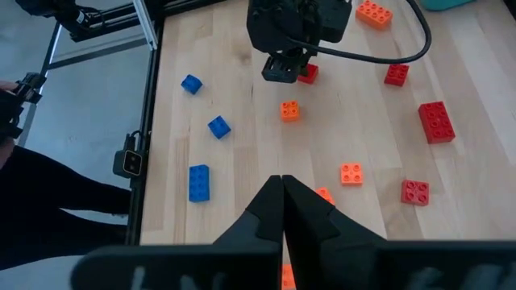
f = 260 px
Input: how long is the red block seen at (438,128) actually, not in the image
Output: 6.6 centimetres
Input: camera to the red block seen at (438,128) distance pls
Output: 40.6 centimetres
